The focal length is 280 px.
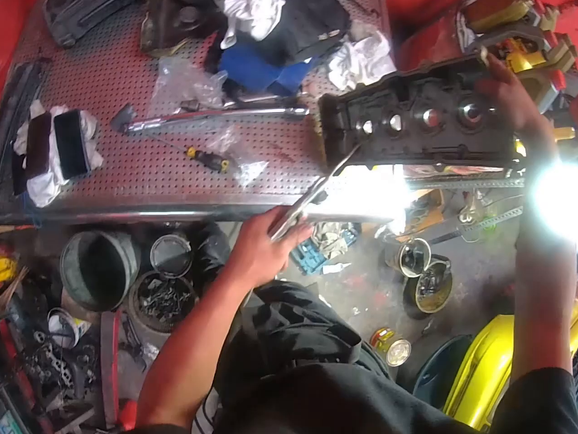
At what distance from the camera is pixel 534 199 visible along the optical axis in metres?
0.251

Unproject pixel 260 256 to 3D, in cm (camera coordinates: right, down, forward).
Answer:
(-3.4, 4.7, 33.3)

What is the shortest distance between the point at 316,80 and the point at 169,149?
1.347ft

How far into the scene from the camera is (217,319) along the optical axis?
314mm

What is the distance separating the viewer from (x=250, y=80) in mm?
604

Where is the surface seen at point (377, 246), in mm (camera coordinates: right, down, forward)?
(465, 152, 1408)

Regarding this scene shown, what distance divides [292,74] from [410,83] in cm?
29.9

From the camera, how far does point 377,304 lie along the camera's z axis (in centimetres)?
146.1

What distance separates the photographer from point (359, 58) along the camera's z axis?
2.066 feet

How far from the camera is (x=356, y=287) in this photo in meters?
1.412

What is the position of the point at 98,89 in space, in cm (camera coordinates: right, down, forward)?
(-48.5, -32.9, 53.2)

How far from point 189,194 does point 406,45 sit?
846mm

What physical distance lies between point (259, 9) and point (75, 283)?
3.589ft

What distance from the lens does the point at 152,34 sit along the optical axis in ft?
1.701

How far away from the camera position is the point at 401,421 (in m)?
0.205

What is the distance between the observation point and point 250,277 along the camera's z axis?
1.085 ft
